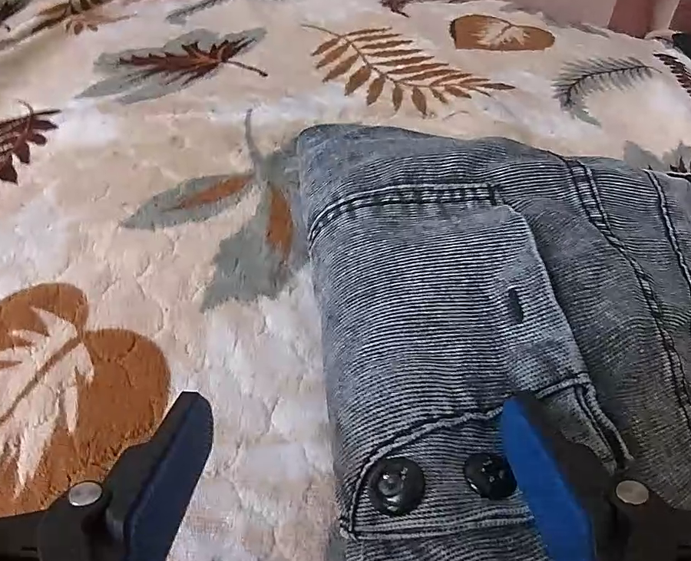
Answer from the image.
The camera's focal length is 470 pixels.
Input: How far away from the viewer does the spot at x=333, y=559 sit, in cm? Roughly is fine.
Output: 14 cm.
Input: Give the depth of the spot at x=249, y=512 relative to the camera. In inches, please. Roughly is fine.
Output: 6 in.
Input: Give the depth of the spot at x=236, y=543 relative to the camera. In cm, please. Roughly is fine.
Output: 14 cm.
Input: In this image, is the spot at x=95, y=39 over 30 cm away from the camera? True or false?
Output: True.
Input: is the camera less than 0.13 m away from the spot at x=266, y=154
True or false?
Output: False.
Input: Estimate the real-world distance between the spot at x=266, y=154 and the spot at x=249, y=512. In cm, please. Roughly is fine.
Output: 20 cm.
